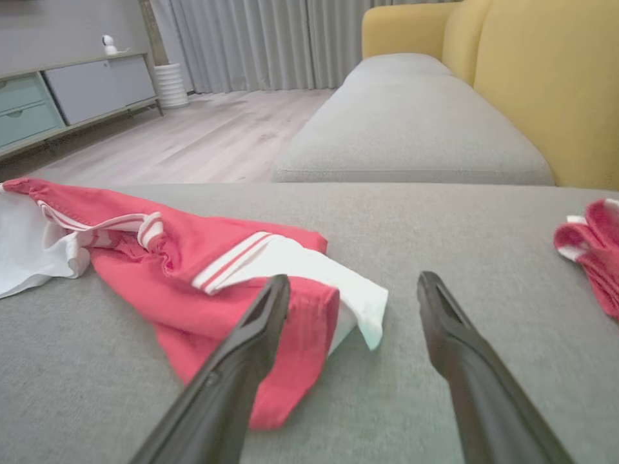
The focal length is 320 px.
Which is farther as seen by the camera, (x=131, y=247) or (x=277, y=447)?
(x=131, y=247)

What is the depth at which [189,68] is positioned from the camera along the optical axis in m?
3.94

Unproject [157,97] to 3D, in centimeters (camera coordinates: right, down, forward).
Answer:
(-130.1, -115.2, 297.6)

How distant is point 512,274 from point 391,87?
0.99m

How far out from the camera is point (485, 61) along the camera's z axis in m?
1.17

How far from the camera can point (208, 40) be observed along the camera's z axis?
3.73 metres

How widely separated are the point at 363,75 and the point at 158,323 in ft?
5.07

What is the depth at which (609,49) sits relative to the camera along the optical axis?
1.426ft

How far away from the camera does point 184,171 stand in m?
1.71

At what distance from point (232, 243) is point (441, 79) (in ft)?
4.28

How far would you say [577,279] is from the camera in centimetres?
22.2

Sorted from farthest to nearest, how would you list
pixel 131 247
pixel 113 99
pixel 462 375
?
pixel 113 99
pixel 131 247
pixel 462 375

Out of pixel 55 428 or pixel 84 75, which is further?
pixel 84 75

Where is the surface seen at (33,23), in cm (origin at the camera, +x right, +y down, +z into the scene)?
(-176.7, -133.9, 224.2)

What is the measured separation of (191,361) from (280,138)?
1991mm

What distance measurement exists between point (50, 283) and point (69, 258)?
45mm

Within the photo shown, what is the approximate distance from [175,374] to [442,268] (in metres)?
0.21

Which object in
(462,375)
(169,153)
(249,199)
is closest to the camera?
(462,375)

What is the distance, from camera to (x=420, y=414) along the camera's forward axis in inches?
6.27

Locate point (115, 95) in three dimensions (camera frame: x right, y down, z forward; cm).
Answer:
(-139.7, -98.5, 252.7)

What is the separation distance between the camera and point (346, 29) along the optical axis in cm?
330.1

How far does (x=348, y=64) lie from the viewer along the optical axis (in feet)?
11.32

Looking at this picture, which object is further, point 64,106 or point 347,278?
point 64,106
